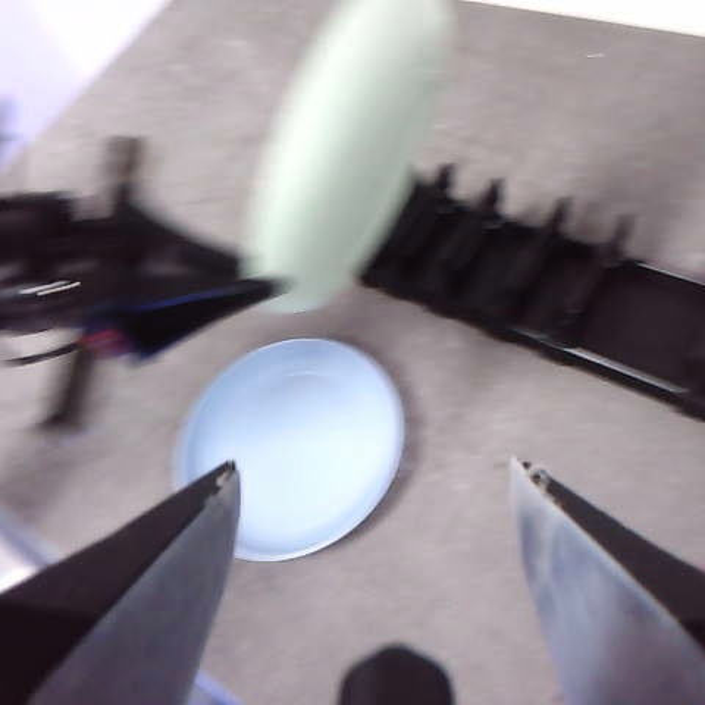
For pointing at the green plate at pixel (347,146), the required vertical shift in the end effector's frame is up.
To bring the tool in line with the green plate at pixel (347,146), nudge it left.
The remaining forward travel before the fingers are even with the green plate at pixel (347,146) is 28 centimeters.
